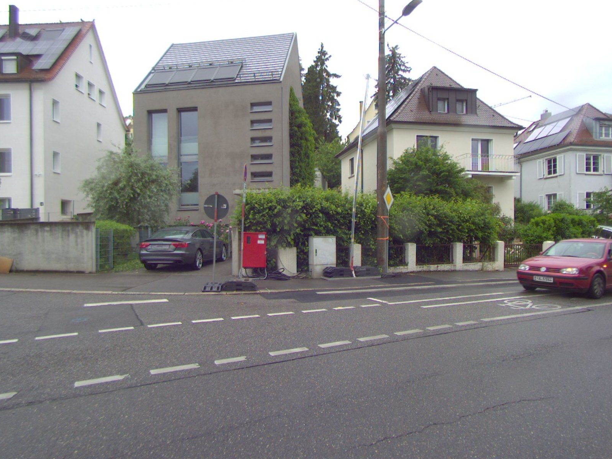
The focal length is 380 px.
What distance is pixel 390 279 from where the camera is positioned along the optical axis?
35.7 ft

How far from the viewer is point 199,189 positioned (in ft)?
61.6

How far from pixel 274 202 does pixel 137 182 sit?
20.5 ft

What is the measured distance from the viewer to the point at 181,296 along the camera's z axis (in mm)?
7950

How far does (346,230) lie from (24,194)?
64.7 ft

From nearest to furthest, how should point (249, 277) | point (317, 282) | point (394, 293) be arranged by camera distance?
point (394, 293) → point (249, 277) → point (317, 282)

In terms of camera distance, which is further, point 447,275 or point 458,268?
point 458,268

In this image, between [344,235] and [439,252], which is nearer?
[344,235]

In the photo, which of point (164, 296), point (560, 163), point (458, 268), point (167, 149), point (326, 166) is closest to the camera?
point (164, 296)

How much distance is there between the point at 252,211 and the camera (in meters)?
11.4

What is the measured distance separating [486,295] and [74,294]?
9.24 metres

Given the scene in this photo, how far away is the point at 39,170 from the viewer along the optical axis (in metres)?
21.3

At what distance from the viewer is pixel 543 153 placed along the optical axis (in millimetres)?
34211

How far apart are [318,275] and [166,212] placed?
8.83m

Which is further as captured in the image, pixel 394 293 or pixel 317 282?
pixel 317 282

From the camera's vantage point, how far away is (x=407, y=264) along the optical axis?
13661 mm

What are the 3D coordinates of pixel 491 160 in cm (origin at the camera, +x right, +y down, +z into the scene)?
(1226, -437, 2561)

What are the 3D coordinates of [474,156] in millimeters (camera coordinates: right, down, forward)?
(10568, -4430, 24241)

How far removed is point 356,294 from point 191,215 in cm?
1244

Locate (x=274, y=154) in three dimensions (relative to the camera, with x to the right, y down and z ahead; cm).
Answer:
(-152, -349, 1837)

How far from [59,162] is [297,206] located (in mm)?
19091

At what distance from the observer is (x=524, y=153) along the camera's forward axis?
3582 centimetres

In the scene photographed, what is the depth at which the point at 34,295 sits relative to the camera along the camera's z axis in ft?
24.4
